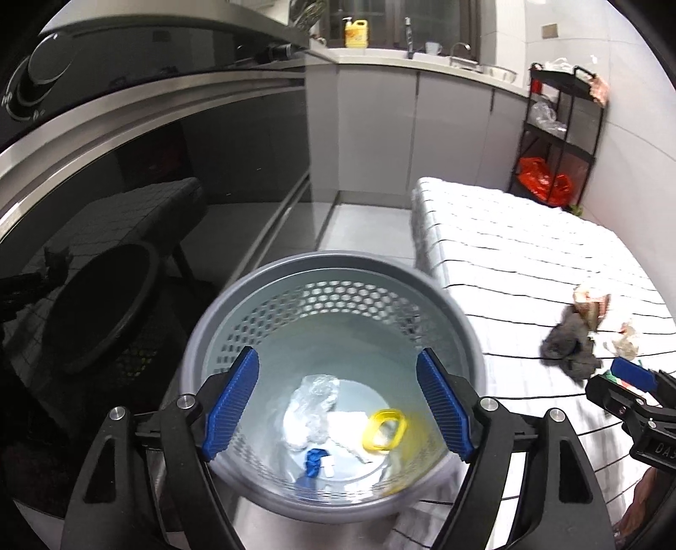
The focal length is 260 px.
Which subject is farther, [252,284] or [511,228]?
[511,228]

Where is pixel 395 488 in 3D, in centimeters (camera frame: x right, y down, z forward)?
(3.9, 14.2, 13.6)

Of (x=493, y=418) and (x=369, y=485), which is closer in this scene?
(x=493, y=418)

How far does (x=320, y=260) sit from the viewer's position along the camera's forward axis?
29.7 centimetres

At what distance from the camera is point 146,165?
0.590ft

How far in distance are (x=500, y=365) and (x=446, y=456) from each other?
116 millimetres

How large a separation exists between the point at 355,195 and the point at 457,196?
0.88 metres

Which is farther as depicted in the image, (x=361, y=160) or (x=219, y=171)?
(x=361, y=160)

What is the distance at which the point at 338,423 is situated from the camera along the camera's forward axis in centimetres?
37.5

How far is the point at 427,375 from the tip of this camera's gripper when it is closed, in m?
0.05

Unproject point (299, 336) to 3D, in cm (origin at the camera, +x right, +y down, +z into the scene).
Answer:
(-5.4, 7.3, 35.2)

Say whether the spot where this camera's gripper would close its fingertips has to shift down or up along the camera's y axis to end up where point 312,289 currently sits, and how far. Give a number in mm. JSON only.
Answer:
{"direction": "up", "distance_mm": 27}

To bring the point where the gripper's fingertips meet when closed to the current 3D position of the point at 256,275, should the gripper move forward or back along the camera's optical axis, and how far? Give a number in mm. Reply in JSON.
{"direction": "forward", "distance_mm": 140}

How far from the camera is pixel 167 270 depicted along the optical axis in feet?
0.80

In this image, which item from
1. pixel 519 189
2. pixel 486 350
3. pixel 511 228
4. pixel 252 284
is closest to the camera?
pixel 486 350

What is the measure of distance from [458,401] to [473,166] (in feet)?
4.26

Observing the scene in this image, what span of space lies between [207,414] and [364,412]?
0.38 meters

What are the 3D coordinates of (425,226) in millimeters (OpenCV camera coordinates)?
(148, -97, 420)

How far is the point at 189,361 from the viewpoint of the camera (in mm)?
194

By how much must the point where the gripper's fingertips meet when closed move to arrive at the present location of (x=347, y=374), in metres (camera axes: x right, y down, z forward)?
(0.015, 0.118, 0.287)

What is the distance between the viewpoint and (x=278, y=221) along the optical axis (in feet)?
1.82

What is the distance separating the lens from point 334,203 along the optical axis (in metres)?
1.26

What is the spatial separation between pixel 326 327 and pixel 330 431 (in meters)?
0.18

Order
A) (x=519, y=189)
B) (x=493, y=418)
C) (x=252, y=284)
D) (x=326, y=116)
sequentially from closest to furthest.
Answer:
(x=493, y=418), (x=252, y=284), (x=326, y=116), (x=519, y=189)

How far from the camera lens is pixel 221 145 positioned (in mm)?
294

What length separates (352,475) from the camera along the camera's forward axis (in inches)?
12.68

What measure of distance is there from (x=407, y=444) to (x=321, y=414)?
14.1 centimetres
